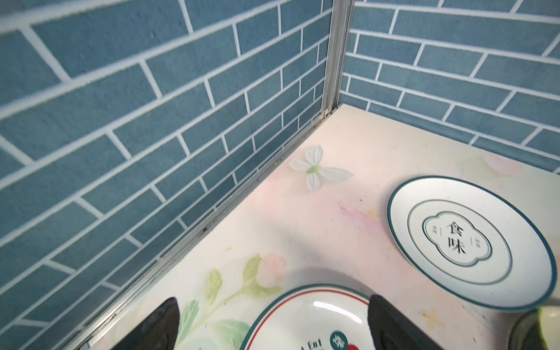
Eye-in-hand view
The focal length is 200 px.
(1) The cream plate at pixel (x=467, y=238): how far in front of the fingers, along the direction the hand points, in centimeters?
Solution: The cream plate at pixel (x=467, y=238) is 15.2 centimeters ahead.
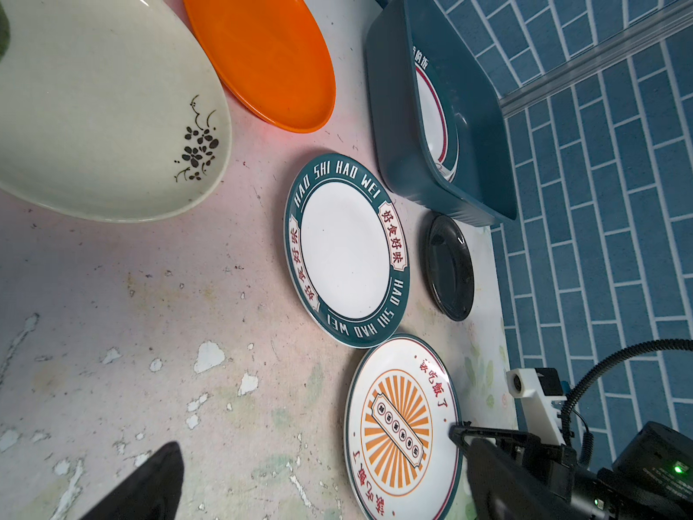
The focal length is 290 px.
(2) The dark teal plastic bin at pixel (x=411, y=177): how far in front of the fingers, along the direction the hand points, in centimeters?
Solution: The dark teal plastic bin at pixel (x=411, y=177) is 29.0 centimeters ahead.
